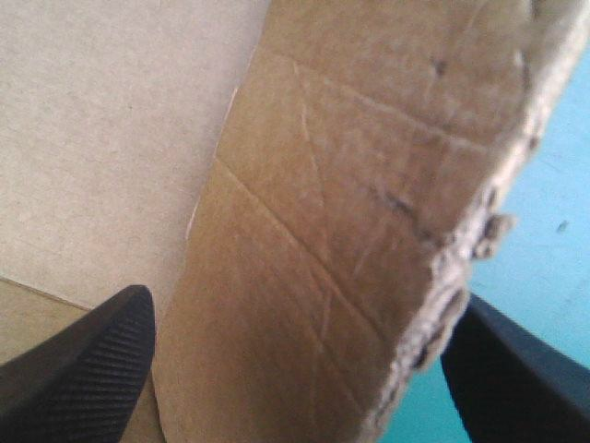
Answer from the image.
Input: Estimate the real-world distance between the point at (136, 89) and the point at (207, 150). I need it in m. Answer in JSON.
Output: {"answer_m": 0.03}
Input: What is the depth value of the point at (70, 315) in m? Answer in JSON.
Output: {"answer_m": 0.19}
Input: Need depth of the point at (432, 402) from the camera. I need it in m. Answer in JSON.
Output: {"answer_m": 0.19}
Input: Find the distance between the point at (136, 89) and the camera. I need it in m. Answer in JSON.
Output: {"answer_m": 0.17}
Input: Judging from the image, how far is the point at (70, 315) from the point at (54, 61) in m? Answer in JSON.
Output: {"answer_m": 0.10}
